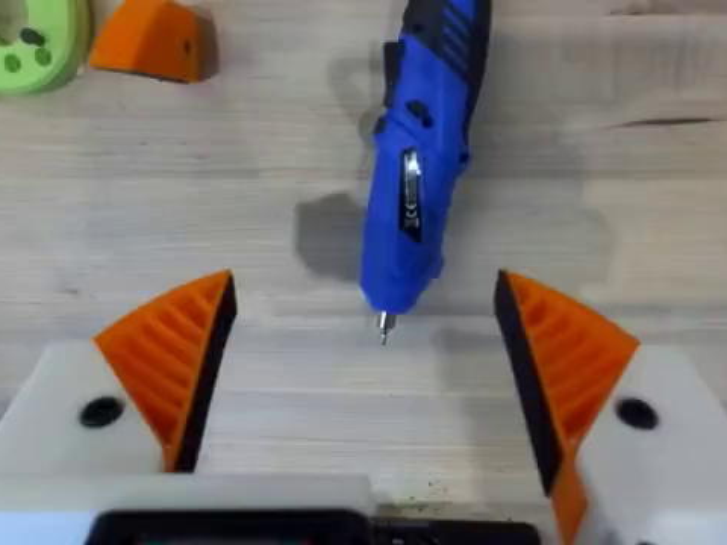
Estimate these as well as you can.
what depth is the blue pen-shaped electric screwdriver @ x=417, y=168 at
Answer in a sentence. It's roughly 29.4 cm from the lens.
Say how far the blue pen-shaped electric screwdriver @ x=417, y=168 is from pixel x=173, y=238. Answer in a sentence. The distance is about 16.7 cm.
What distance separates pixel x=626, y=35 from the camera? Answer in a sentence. It's roughly 31.0 cm from the lens.
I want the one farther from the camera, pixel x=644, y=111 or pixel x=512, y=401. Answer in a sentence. Pixel x=512, y=401 is farther.
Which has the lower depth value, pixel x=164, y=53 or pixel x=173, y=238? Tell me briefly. pixel x=164, y=53
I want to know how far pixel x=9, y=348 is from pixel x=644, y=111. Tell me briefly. Around 43.9 cm.
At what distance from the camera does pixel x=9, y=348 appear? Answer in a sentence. Pixel x=9, y=348 sits about 38.4 cm away.
